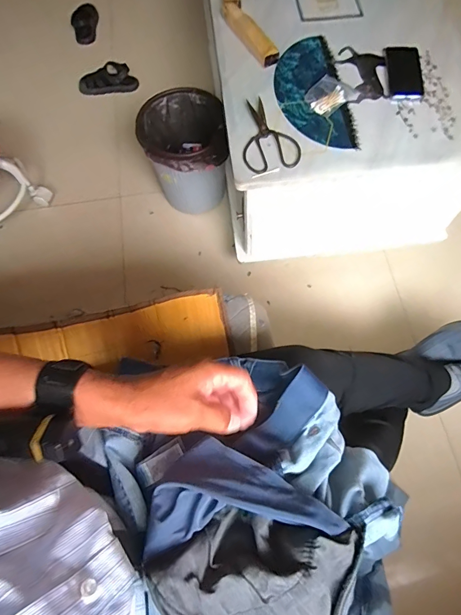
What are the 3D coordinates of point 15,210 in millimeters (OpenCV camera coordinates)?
(-699, -310, 1205)

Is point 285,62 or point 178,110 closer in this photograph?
point 285,62

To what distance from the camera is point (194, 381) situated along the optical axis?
335mm

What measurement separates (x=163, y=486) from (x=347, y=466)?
0.201 metres

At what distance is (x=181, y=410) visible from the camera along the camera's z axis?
1.058 ft

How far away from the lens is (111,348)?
592 mm

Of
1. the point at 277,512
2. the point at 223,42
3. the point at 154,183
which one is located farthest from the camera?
the point at 154,183

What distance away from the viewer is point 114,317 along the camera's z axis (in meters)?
0.589

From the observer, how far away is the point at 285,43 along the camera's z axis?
0.890 metres

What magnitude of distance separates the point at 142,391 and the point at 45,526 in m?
0.126

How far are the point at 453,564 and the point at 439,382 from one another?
61.8cm

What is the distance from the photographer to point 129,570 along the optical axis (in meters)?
0.278

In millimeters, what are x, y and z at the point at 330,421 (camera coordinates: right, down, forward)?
(115, 131, 394)

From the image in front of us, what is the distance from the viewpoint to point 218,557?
32.5cm

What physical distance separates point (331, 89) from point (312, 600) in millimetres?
907

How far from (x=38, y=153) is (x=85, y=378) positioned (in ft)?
4.393

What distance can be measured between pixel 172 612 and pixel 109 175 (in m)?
1.193

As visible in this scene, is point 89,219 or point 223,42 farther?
point 89,219

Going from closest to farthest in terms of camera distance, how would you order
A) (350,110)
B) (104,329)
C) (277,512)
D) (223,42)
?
(277,512), (104,329), (350,110), (223,42)

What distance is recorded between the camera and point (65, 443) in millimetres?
291

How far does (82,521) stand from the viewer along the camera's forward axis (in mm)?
288

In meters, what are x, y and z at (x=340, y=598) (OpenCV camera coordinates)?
(0.098, 0.260, 0.298)

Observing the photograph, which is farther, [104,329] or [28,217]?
[28,217]
